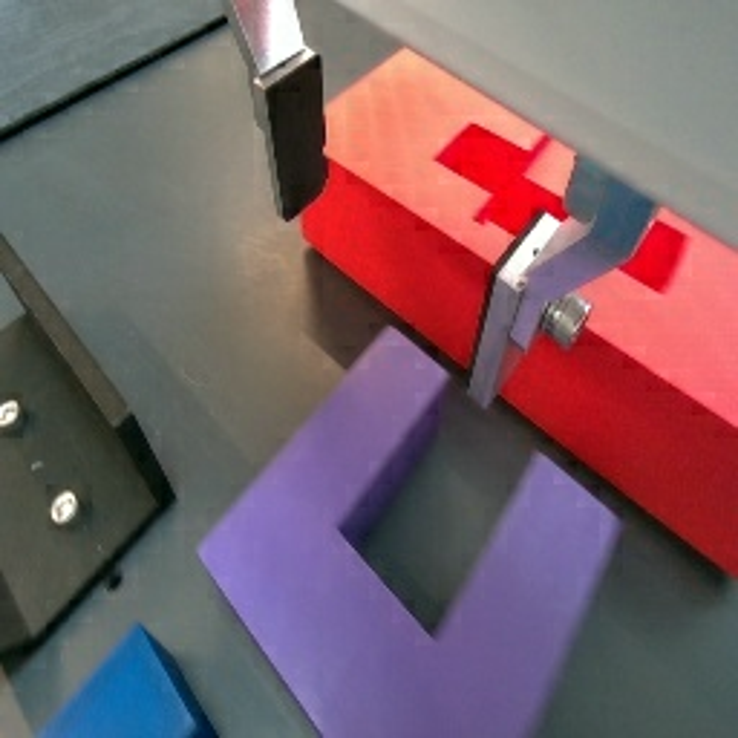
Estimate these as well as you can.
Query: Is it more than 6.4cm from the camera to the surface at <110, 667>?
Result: yes
